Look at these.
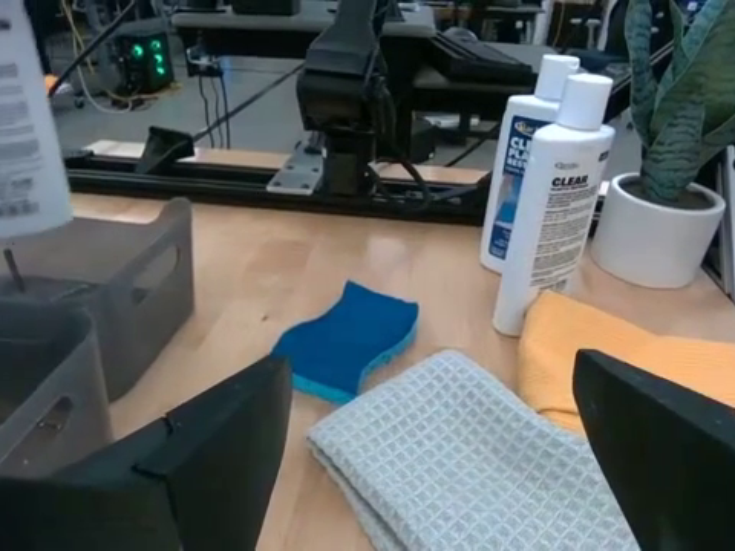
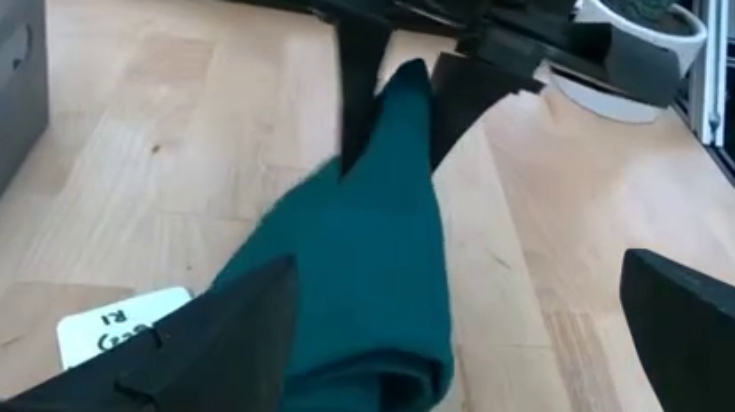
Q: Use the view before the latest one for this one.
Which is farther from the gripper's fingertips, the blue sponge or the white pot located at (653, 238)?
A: The white pot.
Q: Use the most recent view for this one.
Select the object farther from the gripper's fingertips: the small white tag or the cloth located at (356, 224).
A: The small white tag.
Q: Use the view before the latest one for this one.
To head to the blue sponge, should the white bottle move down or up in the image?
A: Down.
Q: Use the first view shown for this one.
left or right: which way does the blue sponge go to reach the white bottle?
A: Right.
